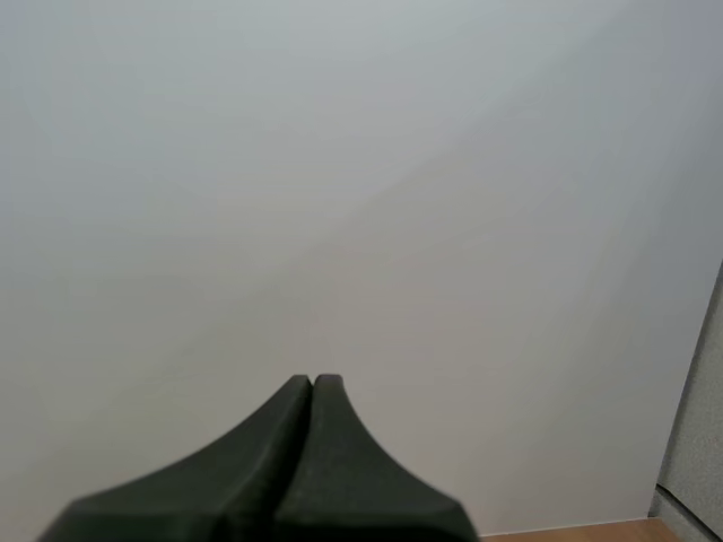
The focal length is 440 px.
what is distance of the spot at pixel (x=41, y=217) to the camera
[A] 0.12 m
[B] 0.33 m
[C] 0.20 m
B
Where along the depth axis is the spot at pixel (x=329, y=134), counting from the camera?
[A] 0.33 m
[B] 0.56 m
A
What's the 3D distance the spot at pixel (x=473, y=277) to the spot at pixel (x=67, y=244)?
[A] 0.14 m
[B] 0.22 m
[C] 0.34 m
C
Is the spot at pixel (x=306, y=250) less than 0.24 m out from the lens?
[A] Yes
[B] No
B
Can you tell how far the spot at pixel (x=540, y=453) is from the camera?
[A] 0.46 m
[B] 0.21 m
A
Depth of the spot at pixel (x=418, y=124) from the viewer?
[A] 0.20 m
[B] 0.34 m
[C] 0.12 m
B
